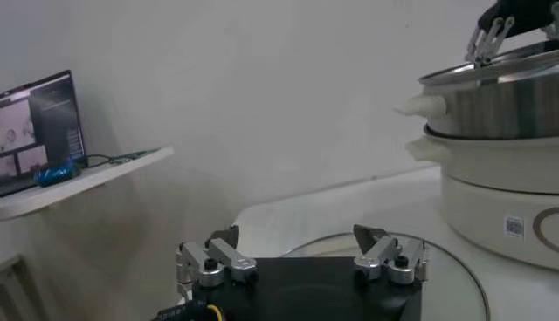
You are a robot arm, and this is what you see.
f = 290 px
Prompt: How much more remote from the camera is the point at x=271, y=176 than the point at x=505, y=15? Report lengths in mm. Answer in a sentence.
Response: Taking the point at x=505, y=15 as the reference, the point at x=271, y=176 is farther away by 396 millimeters.

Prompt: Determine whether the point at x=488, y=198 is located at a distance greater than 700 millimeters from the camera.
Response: no

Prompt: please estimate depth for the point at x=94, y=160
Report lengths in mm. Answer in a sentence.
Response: The scene depth at the point at x=94, y=160 is 788 millimeters.

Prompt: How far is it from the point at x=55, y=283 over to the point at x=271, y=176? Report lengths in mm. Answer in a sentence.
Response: The actual distance between the point at x=55, y=283 and the point at x=271, y=176 is close to 851 millimeters.

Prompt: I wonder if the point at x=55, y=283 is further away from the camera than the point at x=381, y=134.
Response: yes

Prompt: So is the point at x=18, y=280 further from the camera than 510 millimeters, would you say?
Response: yes

